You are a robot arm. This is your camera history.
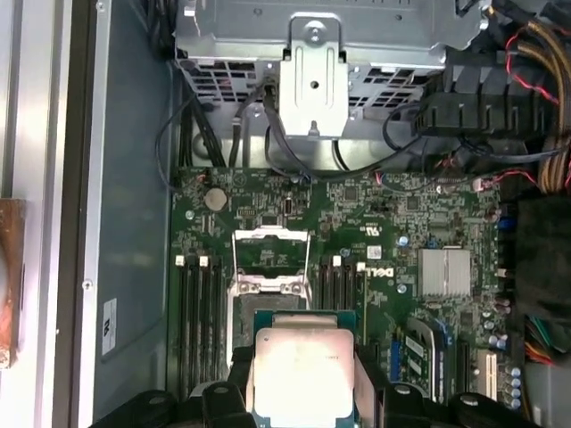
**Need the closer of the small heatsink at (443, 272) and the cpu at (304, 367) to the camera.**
cpu

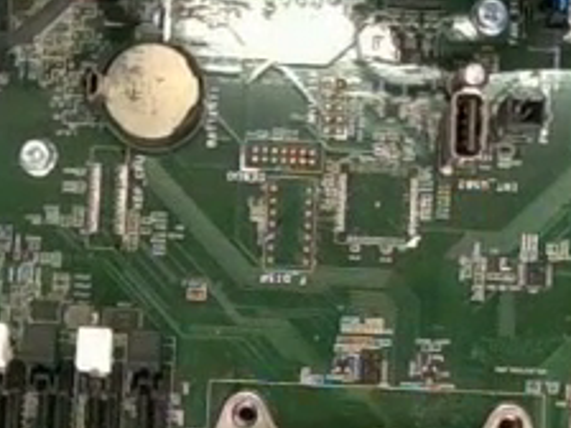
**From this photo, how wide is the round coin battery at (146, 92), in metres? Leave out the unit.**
0.023

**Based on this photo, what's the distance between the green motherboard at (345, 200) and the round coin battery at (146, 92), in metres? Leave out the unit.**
0.047

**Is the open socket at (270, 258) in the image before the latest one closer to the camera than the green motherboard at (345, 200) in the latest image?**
no

